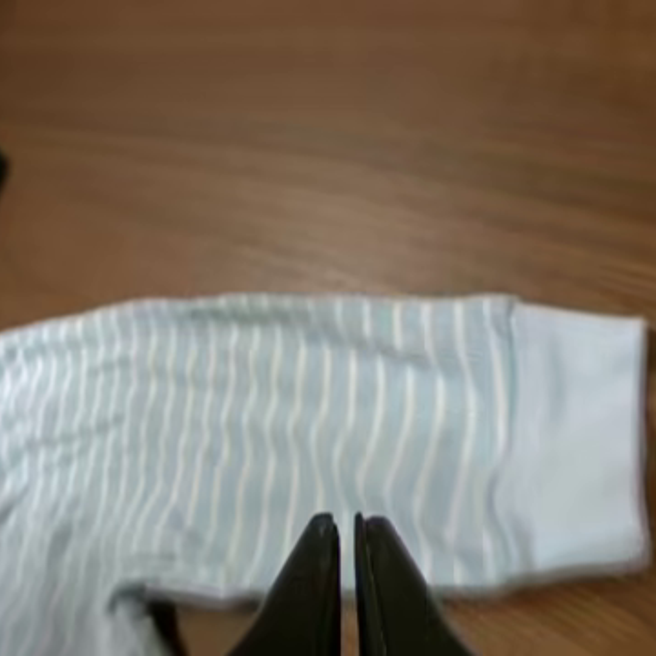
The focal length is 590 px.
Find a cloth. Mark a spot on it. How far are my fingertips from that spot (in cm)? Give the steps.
Where the fingertips would meet: pixel (359, 543), depth ≈ 9.5 cm
Cloth: pixel (161, 425), depth ≈ 22.6 cm
Forward = object depth − fingertip depth = 22.6 − 9.5 = 13.1 cm
Right of the fingertips ≈ -7.6 cm
Down from the fingertips ≈ 0.3 cm
Straight-line distance = √(forward² + right² + down²) = √(13.1² + (-7.6)² + 0.3²) = 15.1 cm
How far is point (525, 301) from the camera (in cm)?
17.9
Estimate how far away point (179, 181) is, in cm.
27.0
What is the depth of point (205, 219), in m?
0.254
